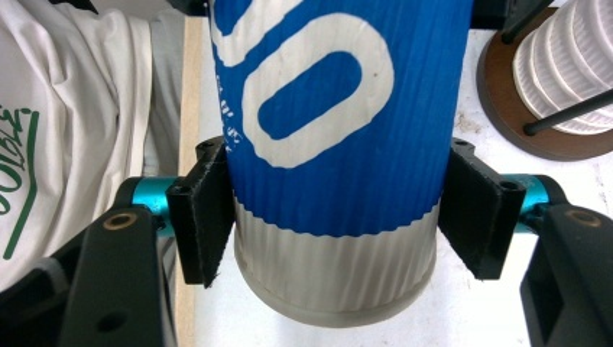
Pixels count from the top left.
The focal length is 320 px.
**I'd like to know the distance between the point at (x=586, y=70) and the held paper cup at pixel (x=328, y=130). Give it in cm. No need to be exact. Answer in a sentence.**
distance from the point at (x=586, y=70) to the held paper cup at pixel (x=328, y=130) is roughly 18 centimeters

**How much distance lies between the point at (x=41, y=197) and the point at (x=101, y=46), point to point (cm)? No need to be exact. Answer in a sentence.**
Going straight from the point at (x=41, y=197) to the point at (x=101, y=46) covers 15 centimeters.

